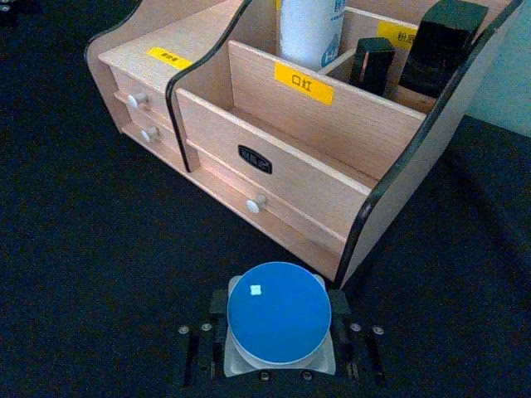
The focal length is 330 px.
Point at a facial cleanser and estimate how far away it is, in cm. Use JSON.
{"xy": [309, 28], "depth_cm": 21.5}
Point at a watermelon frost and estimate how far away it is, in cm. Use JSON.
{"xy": [280, 309], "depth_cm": 14.3}
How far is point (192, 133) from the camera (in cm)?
25.9
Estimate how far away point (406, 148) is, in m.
0.174
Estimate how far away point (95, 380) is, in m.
0.199
